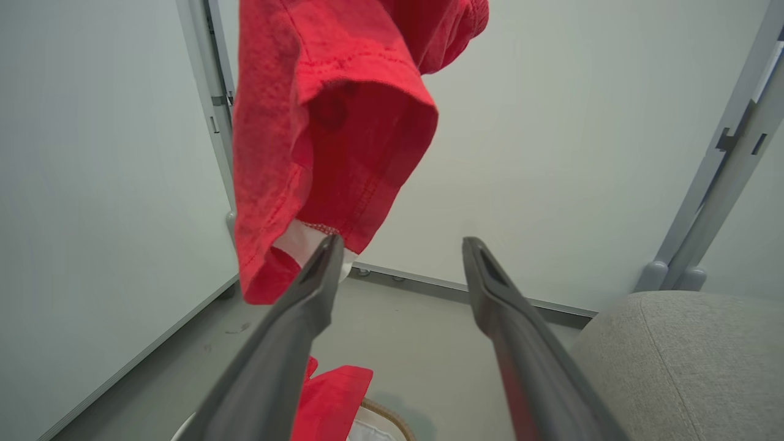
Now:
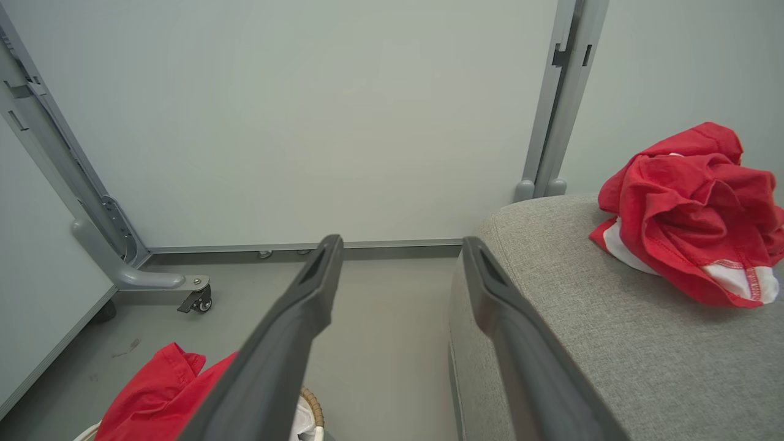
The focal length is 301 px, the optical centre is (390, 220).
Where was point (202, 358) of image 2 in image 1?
[315, 361]
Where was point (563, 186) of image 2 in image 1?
[703, 276]
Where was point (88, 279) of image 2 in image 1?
[222, 261]
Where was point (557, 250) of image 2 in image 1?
[724, 360]
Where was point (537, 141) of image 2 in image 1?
[682, 223]
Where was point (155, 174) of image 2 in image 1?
hidden
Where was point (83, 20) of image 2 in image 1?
hidden
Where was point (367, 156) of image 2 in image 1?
[488, 204]
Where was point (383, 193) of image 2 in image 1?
[495, 242]
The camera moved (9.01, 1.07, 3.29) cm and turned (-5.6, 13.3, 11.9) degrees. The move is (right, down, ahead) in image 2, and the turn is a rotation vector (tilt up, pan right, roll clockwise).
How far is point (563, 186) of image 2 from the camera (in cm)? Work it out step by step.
Same point in image 1: (703, 276)
Lens distortion: too large to triangulate
Depth by eye: about 65.9 cm
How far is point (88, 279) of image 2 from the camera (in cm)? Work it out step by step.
Same point in image 1: (222, 261)
Lens distortion: too large to triangulate
Depth by eye: about 60.4 cm
